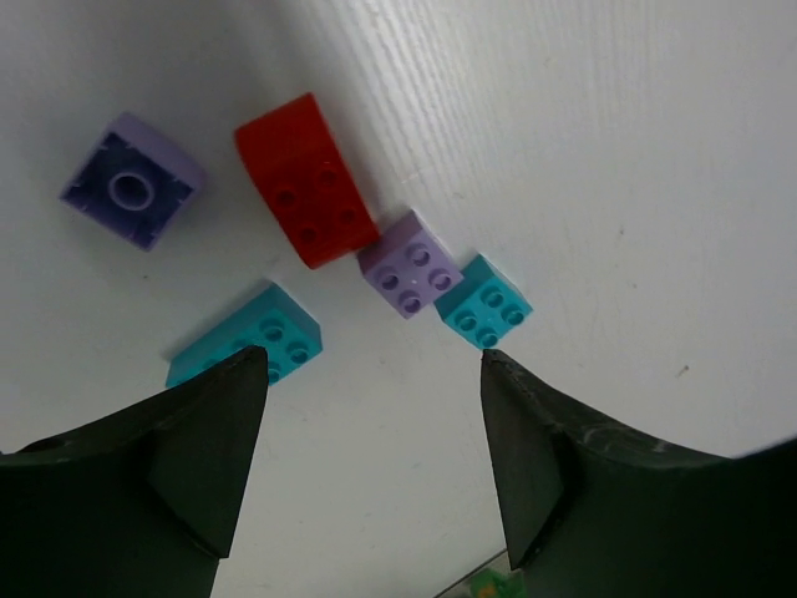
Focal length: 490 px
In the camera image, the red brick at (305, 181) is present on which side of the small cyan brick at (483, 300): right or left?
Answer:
left
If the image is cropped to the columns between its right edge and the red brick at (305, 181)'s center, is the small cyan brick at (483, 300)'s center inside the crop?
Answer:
yes
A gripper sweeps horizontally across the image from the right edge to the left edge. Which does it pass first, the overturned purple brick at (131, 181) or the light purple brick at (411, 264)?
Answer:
the light purple brick
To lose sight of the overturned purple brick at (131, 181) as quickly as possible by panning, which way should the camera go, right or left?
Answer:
right
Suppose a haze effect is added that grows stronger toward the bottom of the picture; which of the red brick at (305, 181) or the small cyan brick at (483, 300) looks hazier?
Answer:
the small cyan brick
